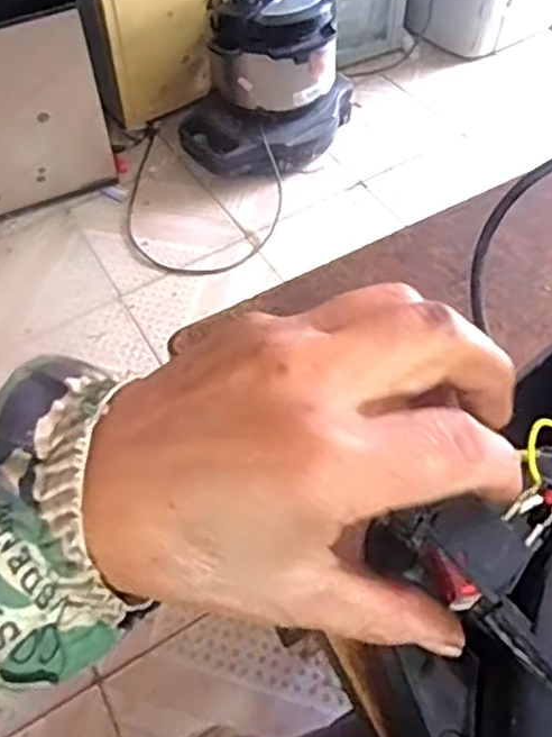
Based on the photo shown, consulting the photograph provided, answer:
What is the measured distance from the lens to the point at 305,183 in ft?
5.270

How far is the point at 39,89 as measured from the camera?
4.351 feet

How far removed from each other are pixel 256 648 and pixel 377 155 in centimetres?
108.4

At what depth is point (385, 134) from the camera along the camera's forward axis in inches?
68.42

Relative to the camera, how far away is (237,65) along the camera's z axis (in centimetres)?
145.8

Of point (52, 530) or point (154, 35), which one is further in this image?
point (154, 35)

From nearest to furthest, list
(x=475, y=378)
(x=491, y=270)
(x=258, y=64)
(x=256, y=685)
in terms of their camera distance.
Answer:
(x=475, y=378), (x=491, y=270), (x=256, y=685), (x=258, y=64)

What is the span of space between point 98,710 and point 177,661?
125mm

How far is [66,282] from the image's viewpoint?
1.537 metres

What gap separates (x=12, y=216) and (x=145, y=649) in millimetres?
924

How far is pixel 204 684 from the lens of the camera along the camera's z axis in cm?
113.5

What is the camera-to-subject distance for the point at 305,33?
1.369 metres

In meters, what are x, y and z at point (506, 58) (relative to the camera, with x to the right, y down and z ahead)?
(0.628, -0.842, 1.909)

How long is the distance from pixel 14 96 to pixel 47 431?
4.200ft

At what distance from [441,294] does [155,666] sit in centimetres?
88.2

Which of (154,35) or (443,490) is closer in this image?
(443,490)

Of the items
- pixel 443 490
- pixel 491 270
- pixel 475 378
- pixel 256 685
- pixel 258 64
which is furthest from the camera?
pixel 258 64

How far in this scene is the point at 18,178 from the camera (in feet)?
4.789

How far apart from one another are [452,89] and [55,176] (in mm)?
1084

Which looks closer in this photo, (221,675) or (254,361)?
(254,361)

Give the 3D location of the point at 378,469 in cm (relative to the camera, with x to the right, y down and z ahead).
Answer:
(2.7, 2.5, 21.0)

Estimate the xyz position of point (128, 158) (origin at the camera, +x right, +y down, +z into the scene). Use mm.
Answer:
(-359, -509, 1674)

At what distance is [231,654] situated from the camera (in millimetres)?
1146
